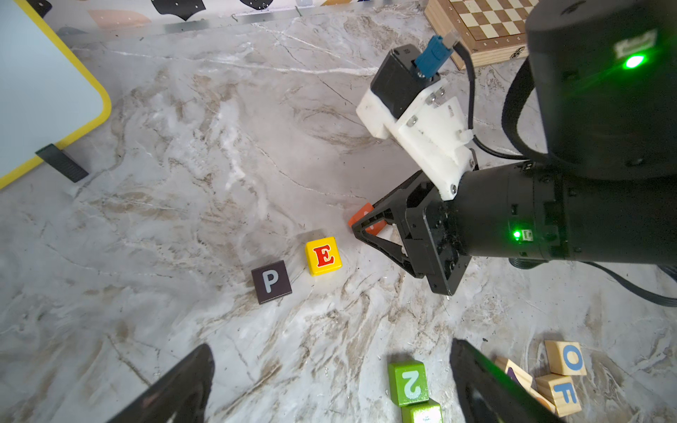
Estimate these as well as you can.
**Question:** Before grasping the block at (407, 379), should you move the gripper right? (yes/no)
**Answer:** Yes

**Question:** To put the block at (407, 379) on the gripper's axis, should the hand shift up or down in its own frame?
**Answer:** For pointing at the block at (407, 379), the required vertical shift in gripper coordinates is down.

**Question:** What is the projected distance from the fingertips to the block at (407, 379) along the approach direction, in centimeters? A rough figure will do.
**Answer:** Counting only the direction the gripper points, the block at (407, 379) is ahead of the jaw tips by 7cm.

